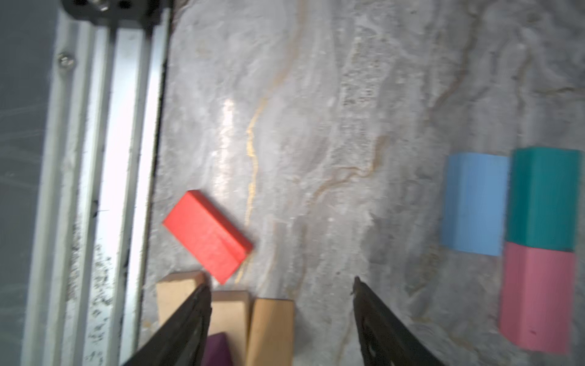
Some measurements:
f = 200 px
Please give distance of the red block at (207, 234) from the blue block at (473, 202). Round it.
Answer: 0.18 metres
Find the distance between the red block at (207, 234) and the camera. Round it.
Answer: 0.14 metres
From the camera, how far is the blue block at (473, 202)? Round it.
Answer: 0.13 metres
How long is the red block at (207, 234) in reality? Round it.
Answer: 0.06 metres
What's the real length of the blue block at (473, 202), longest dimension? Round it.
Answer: 0.06 metres
